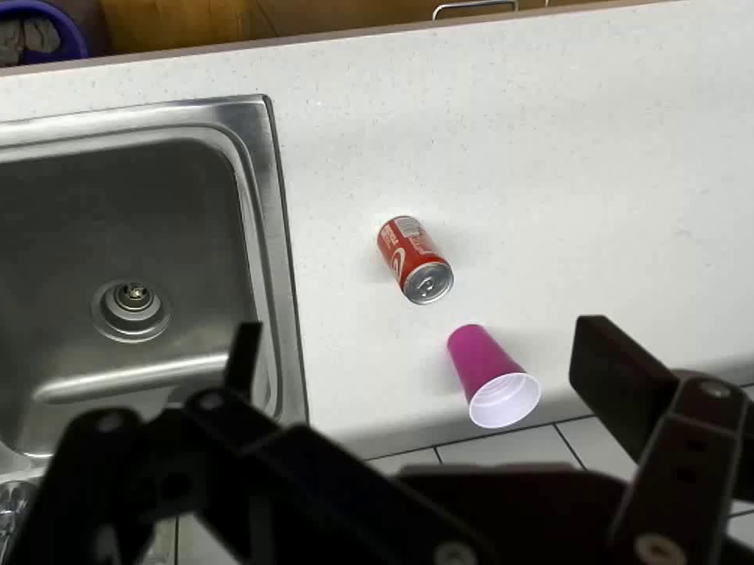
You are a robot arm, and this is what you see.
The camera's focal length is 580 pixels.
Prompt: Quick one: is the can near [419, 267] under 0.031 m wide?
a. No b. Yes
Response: a.

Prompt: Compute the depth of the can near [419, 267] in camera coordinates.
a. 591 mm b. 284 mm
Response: a.

